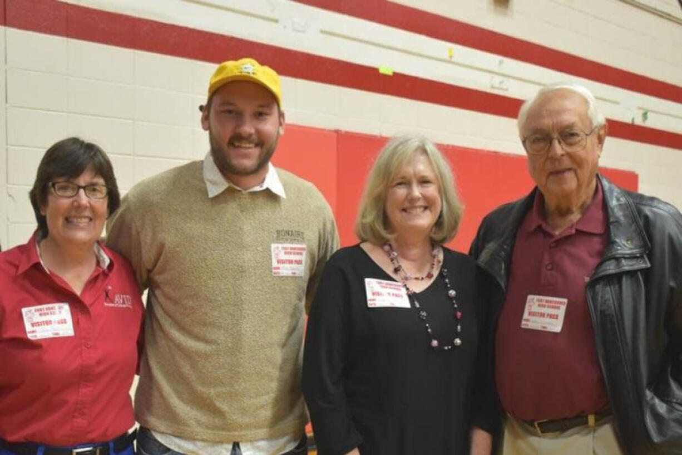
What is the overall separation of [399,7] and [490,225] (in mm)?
2370

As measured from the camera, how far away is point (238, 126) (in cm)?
186

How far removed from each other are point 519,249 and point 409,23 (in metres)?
2.56

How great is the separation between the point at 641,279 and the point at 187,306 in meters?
1.31

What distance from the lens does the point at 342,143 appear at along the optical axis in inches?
141

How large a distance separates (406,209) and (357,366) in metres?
0.49

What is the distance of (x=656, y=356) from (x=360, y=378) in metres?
0.85

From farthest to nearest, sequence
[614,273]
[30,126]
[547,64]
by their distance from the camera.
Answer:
1. [547,64]
2. [30,126]
3. [614,273]

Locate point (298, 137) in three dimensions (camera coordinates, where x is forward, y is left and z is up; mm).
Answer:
(3346, 236, 499)

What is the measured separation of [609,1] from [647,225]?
14.2ft

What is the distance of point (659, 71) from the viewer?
581 centimetres

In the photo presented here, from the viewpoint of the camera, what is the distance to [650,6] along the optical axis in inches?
222

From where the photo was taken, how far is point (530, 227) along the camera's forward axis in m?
1.93

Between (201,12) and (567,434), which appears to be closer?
(567,434)

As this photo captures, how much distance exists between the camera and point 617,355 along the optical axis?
1667 millimetres

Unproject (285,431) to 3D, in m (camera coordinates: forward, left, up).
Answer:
(1.85, 0.17, -0.62)

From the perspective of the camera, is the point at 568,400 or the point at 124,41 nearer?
the point at 568,400

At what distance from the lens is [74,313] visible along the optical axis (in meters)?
1.65

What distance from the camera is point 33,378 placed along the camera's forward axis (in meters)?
1.57

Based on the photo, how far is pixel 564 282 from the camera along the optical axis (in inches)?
69.6

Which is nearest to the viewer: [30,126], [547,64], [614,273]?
[614,273]

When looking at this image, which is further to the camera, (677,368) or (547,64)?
(547,64)

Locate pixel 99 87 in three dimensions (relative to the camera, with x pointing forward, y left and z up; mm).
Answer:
(2863, 1146, 665)
